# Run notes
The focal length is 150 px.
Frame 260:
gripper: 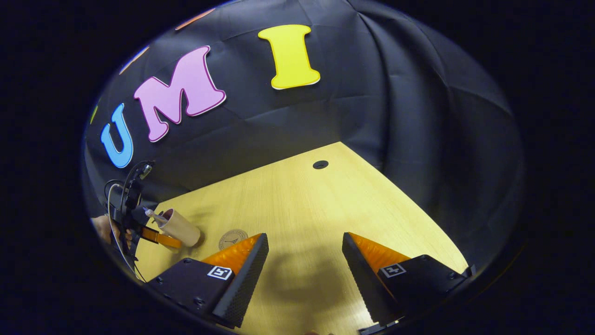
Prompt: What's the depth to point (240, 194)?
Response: 490 mm

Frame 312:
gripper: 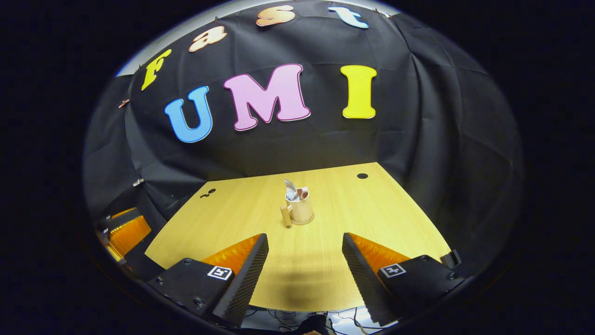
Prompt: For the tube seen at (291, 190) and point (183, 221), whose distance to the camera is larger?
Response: point (183, 221)

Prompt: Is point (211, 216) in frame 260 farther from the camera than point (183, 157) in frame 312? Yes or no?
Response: no

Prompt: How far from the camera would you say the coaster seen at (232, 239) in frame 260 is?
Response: 311 mm

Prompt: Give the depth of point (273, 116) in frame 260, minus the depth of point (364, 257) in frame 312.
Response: 389 mm

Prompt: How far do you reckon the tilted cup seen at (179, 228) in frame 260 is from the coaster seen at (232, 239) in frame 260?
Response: 140 mm

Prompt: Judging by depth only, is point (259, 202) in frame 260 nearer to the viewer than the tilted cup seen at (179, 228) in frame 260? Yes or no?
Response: no

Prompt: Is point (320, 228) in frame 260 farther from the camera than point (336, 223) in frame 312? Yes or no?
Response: no

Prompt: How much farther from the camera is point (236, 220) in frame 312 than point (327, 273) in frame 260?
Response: 328 mm

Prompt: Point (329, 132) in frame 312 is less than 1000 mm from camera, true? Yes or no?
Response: yes

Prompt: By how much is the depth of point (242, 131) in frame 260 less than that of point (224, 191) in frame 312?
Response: 281 mm

